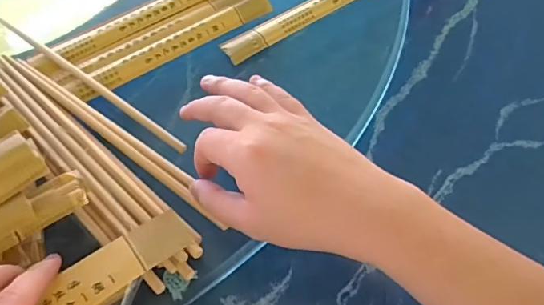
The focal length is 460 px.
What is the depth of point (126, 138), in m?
0.368
